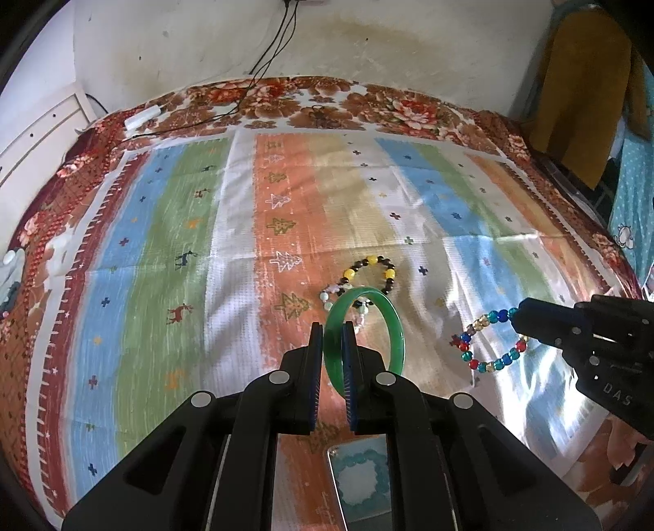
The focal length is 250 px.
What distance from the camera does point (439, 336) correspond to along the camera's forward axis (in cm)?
28.7

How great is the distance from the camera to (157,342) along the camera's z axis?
0.752 ft

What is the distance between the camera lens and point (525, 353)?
27.7 cm

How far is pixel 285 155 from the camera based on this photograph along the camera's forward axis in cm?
49.6

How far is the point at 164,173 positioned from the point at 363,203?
0.427 metres

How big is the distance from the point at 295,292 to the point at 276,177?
0.827 ft

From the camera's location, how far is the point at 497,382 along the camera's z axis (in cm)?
24.0

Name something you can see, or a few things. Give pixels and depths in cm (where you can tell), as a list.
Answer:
- striped cloth (164, 245): 31.3 cm
- green bangle (395, 327)
- tray-like box (360, 478): 17.7 cm
- yellow-and-dark beaded bracelet (370, 272)

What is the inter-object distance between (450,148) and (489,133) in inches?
14.34

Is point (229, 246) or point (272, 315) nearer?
point (272, 315)

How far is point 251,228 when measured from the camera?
0.359 meters

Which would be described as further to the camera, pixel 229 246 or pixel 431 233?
pixel 431 233

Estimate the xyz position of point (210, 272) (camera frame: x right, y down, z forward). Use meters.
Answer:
(-0.156, 0.003, 0.299)

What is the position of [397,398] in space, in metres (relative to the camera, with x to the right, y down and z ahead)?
(0.020, 0.039, 0.067)

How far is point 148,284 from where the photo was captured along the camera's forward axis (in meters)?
0.272

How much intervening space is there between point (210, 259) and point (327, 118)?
58.4 centimetres

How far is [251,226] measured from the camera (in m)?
0.362

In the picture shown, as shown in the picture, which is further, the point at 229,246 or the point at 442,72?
the point at 442,72
